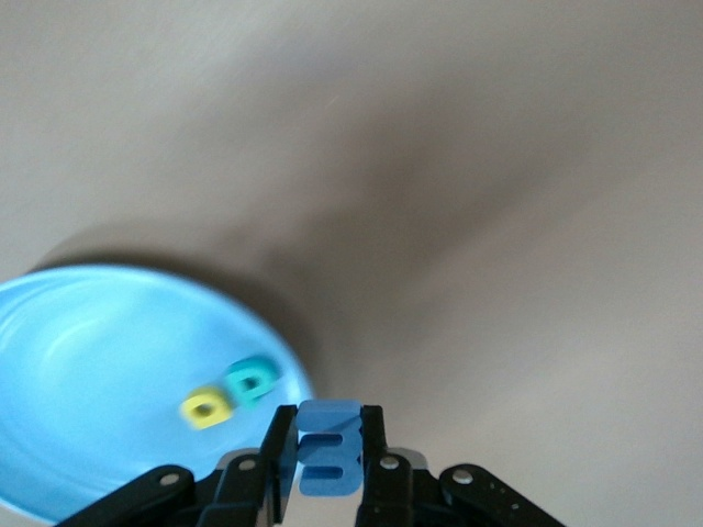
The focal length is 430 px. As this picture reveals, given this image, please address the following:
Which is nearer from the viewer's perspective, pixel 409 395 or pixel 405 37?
pixel 405 37

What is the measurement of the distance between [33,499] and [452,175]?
30.4 cm

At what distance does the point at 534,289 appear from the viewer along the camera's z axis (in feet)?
0.803

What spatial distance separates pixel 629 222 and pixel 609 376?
4.35 inches

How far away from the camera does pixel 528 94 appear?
0.197 m

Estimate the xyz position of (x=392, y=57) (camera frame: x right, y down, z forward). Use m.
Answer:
(0.016, -0.092, 0.185)

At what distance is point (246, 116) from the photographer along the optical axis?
190 millimetres

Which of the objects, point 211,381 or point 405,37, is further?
point 211,381

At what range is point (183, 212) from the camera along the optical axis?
205mm

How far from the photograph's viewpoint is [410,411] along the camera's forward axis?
0.277 m

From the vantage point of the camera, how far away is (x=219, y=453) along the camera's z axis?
269mm

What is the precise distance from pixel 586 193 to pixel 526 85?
67mm

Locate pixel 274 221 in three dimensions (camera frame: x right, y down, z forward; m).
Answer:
(-0.040, -0.023, 0.212)

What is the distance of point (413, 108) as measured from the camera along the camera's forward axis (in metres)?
0.195

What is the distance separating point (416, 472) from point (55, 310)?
198 mm

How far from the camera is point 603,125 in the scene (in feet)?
0.678

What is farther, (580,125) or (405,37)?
(580,125)

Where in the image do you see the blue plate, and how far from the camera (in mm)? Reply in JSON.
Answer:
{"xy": [77, 362], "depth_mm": 232}
